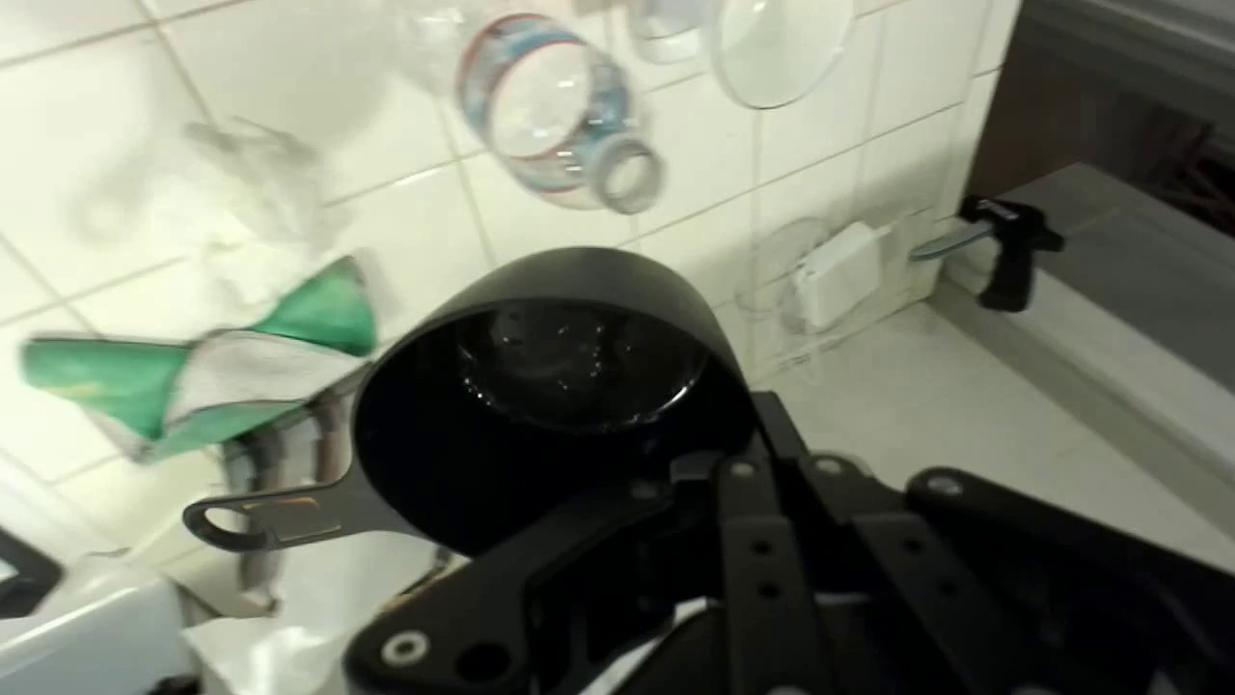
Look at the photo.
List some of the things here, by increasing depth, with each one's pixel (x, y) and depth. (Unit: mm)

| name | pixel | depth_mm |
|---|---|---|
| clear plastic bottle | [558, 112] | 282 |
| crumpled plastic bag | [324, 592] | 339 |
| crumpled plastic bag | [244, 201] | 366 |
| green and white cloth | [156, 402] | 419 |
| black handled tool | [1020, 230] | 725 |

